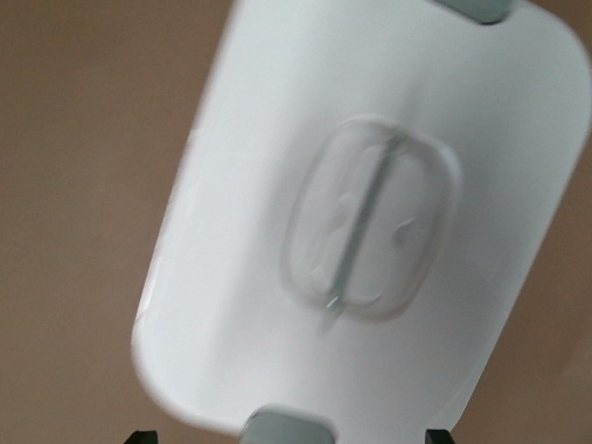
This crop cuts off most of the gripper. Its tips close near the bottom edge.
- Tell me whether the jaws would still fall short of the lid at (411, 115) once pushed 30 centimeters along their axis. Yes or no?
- no
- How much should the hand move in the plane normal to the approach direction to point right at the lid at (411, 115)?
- right 66 millimeters, up 147 millimeters
